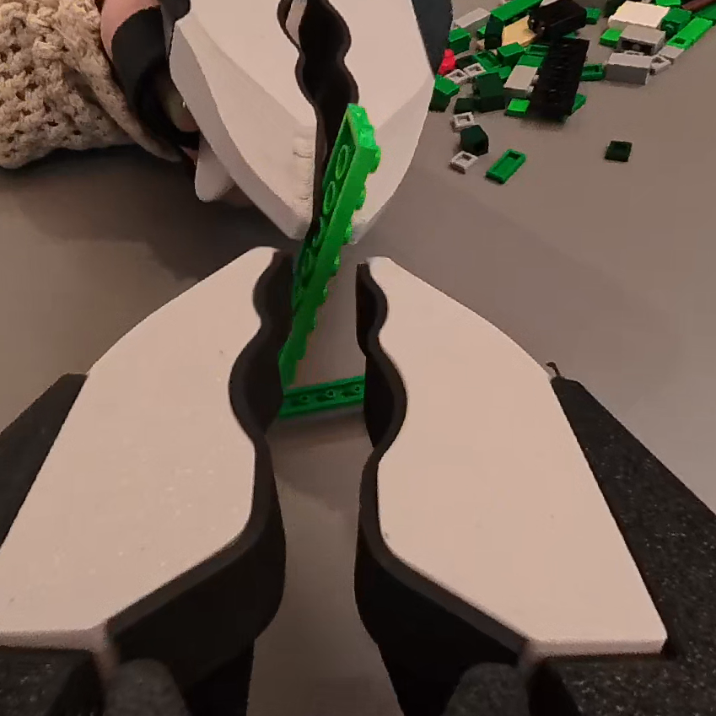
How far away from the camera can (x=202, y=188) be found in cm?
17.3

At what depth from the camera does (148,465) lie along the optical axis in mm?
80

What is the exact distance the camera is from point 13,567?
0.223 ft

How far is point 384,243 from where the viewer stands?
9.86 inches

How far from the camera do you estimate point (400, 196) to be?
262 millimetres

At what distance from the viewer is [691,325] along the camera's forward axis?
214 mm

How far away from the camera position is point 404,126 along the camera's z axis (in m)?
0.149

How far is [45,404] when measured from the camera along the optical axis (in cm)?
8.7
